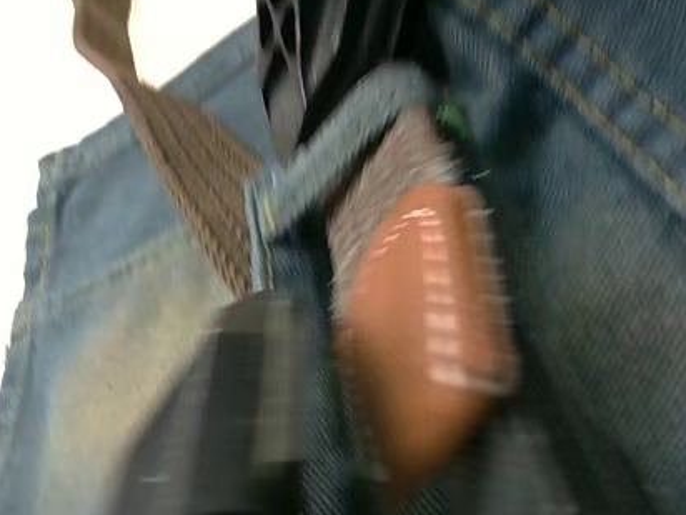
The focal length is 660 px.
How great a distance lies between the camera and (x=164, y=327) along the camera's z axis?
20.2cm

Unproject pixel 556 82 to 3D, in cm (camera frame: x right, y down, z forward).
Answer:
(3.8, -3.1, 12.2)

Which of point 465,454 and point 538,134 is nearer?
point 465,454

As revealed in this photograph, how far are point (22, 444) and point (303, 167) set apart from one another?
0.180m

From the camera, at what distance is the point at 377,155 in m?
0.107

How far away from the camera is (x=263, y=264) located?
12.1 cm

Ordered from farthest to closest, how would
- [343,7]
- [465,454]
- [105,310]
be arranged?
[105,310] → [343,7] → [465,454]

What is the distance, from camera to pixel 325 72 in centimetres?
11.8

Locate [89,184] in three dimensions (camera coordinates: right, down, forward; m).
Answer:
(-0.108, -0.031, 0.276)

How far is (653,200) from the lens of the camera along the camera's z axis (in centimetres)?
10.6

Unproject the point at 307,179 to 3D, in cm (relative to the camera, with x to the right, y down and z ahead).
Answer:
(-0.6, -1.3, 11.6)

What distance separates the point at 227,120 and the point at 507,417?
0.173m

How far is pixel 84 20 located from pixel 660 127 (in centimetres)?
27.5

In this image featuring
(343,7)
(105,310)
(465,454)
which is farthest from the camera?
(105,310)

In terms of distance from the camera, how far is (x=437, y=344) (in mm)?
65

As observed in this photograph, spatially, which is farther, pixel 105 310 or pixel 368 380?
pixel 105 310

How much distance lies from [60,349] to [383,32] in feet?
0.601

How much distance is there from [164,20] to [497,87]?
0.661ft

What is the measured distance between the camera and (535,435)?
61mm

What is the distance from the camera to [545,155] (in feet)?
0.394

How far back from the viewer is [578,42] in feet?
0.403

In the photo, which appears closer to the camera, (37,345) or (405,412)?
(405,412)

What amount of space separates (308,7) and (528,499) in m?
0.092
